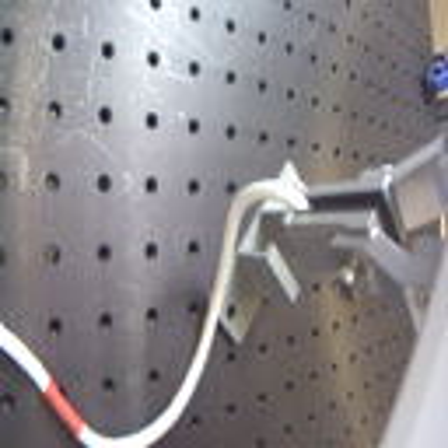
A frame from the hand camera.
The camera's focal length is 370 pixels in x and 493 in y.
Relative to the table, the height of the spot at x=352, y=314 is 0 millimeters.
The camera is 168 millimeters above the table.
